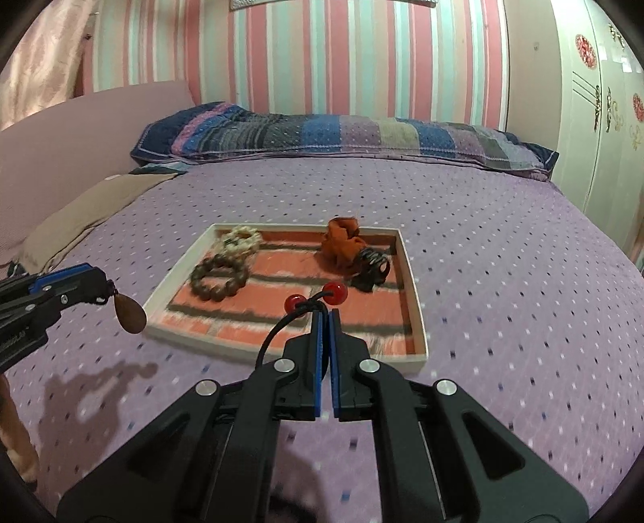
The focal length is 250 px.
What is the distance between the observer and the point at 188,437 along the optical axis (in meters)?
0.044

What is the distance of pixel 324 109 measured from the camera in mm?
1409

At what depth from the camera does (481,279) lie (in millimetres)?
334

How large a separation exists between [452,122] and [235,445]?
1.800 metres

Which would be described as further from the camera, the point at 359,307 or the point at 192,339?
the point at 359,307

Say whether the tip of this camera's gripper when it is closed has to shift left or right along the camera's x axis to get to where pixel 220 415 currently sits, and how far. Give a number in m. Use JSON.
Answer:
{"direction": "left", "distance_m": 0.032}

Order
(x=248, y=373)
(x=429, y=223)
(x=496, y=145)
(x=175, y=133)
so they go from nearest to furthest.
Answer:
(x=248, y=373) → (x=429, y=223) → (x=496, y=145) → (x=175, y=133)

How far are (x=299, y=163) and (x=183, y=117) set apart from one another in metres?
0.886

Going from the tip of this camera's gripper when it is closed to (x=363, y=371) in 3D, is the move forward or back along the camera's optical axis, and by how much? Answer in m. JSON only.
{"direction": "back", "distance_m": 0.055}

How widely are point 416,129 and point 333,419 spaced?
107.0 centimetres

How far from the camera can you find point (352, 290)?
32.6 cm

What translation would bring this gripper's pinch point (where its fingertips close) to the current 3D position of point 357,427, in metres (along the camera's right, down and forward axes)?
(0.030, 0.114, 0.049)

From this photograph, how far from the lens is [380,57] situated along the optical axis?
114.7 centimetres

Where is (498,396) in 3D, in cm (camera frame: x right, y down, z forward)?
(18.4, 14.7, 17.8)

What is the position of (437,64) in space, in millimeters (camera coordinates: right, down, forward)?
(734, -1214, 1095)

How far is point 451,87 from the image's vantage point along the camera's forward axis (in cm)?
116.7

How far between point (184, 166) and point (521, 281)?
1.247 m

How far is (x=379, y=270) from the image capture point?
318 millimetres

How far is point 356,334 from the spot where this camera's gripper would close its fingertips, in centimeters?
15.2

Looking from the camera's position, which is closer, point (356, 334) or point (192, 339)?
point (192, 339)

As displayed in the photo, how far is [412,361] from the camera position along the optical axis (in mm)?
202

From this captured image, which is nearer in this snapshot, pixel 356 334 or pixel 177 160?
pixel 356 334

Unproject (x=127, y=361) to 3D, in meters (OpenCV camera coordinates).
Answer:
(-0.238, 0.129, 0.215)

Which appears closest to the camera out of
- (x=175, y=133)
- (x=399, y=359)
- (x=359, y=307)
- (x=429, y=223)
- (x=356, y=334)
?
(x=399, y=359)

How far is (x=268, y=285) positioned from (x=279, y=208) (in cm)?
24.9

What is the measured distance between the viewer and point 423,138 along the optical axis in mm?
891

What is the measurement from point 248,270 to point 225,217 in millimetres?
232
